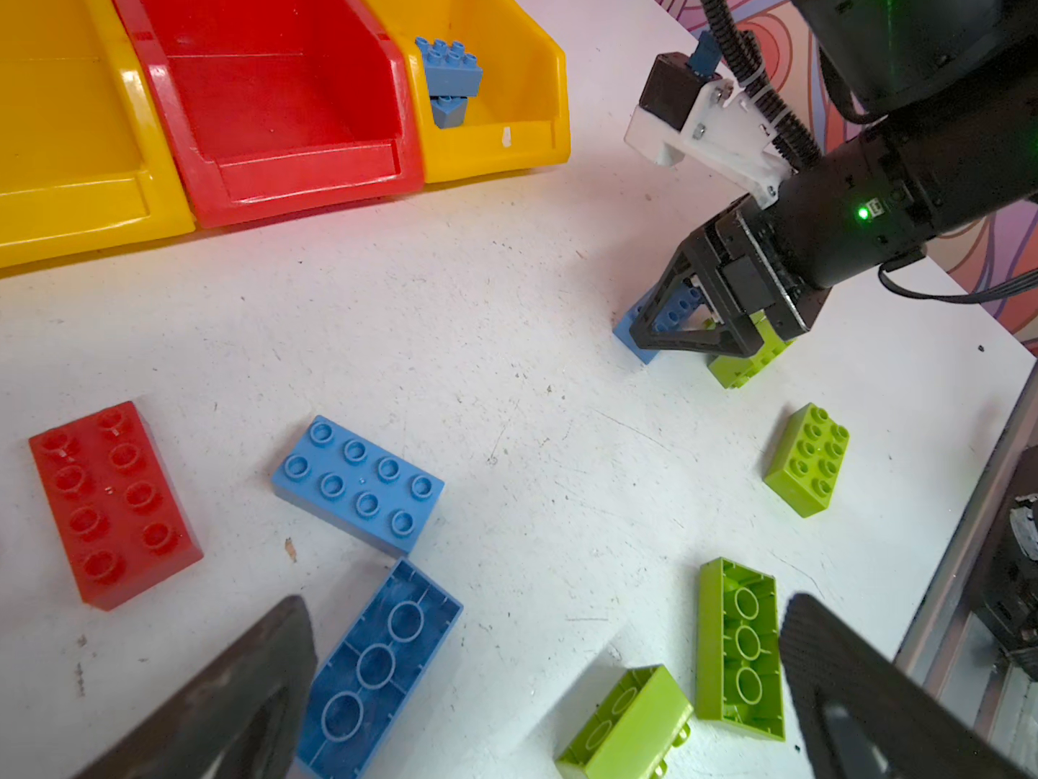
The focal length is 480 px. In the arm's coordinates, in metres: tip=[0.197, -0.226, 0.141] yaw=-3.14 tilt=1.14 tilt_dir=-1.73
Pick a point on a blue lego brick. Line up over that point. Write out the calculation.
Blue lego brick: pixel (372, 671)
Going straight down, the gripper lands at: (431, 691)
Error right in the picture ~ -0.025 m
Error up in the picture ~ 0.004 m
Picture right, in the arm's axes = (cos(yaw), sin(yaw)) = (cos(-3.14), sin(-3.14)) = (-1.000, -0.002)
Picture up, in the arm's axes = (-sin(yaw), cos(yaw)) = (0.002, -1.000)
Move = error right * picture right + error up * picture up = -0.025 * (-1.000, -0.002) + 0.004 * (0.002, -1.000) = (0.025, -0.004) m
New position = tip + move = (0.197, -0.226) + (0.025, -0.004) = (0.222, -0.230) m
Distance to move = sqrt(0.025**2 + (-0.004)**2) = 0.025 m
Lined up before moving (within 0.02 m)? 0.025 >= 0.02, so no
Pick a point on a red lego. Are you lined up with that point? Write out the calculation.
Red lego: pixel (117, 512)
Going straight down, the gripper lands at: (431, 691)
Error right in the picture ~ -0.123 m
Error up in the picture ~ 0.048 m
Picture right, in the arm's axes = (cos(yaw), sin(yaw)) = (cos(-3.14), sin(-3.14)) = (-1.000, -0.002)
Picture up, in the arm's axes = (-sin(yaw), cos(yaw)) = (0.002, -1.000)
Move = error right * picture right + error up * picture up = -0.123 * (-1.000, -0.002) + 0.048 * (0.002, -1.000) = (0.123, -0.048) m
New position = tip + move = (0.197, -0.226) + (0.123, -0.048) = (0.320, -0.274) m
Distance to move = sqrt(0.123**2 + (-0.048)**2) = 0.132 m
Lined up (within 0.02 m)? 0.132 >= 0.02, so no
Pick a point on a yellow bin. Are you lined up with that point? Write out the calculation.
Yellow bin: pixel (11, 161)
Going straight down, the gripper lands at: (431, 691)
Error right in the picture ~ -0.242 m
Error up in the picture ~ 0.205 m
Picture right, in the arm's axes = (cos(yaw), sin(yaw)) = (cos(-3.14), sin(-3.14)) = (-1.000, -0.002)
Picture up, in the arm's axes = (-sin(yaw), cos(yaw)) = (0.002, -1.000)
Move = error right * picture right + error up * picture up = -0.242 * (-1.000, -0.002) + 0.205 * (0.002, -1.000) = (0.242, -0.205) m
New position = tip + move = (0.197, -0.226) + (0.242, -0.205) = (0.439, -0.431) m
Distance to move = sqrt(0.242**2 + (-0.205)**2) = 0.317 m
Lined up (within 0.02 m)? 0.317 >= 0.02, so no
